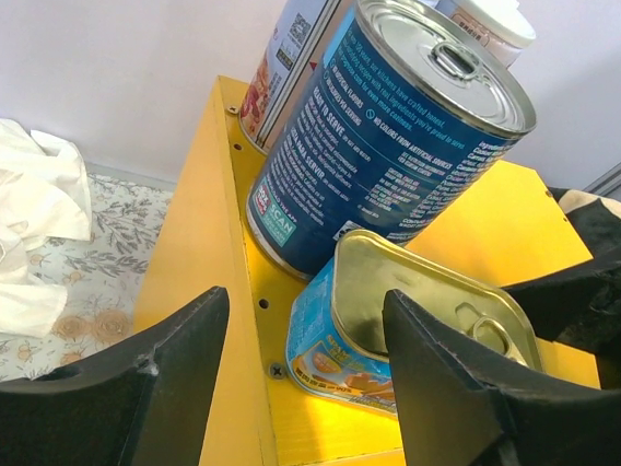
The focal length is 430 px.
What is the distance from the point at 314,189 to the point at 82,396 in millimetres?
125

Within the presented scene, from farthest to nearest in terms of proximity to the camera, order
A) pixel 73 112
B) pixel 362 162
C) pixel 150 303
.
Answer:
1. pixel 73 112
2. pixel 150 303
3. pixel 362 162

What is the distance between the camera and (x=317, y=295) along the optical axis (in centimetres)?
15.8

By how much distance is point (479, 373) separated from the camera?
0.255 feet

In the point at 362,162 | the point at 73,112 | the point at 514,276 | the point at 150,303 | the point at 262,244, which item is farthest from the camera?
the point at 73,112

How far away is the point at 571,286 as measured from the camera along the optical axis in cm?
22.1

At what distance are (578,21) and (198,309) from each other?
0.641 m

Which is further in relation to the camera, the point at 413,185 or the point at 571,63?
the point at 571,63

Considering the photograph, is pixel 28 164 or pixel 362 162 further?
pixel 28 164

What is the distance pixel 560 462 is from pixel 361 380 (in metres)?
0.109

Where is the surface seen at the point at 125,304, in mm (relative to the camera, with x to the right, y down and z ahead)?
(-228, 88, 517)

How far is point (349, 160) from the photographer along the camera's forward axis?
158 mm

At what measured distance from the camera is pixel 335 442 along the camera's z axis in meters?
0.166

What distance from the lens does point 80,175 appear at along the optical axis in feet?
1.884

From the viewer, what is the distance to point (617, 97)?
0.653 metres

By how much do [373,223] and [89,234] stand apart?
480 millimetres

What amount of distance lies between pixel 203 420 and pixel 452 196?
12.1 centimetres

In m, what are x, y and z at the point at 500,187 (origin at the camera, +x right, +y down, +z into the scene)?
(0.172, -0.041, 0.385)

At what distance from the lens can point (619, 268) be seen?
208 millimetres

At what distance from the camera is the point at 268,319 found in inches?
7.30

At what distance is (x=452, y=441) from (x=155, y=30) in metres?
0.537

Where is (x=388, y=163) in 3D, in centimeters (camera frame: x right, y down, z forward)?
(2.8, -2.5, 15.3)

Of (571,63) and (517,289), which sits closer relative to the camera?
(517,289)
